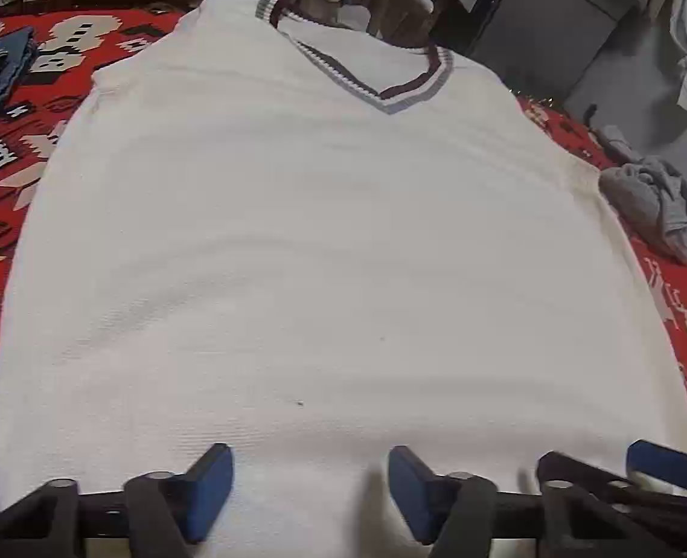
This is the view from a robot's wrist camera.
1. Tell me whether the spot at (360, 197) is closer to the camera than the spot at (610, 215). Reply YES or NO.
YES
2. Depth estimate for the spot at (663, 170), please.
36.0 cm
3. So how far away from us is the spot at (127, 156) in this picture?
21.7 cm
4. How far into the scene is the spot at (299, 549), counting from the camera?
13.1 cm
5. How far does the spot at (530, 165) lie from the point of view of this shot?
32.3 cm
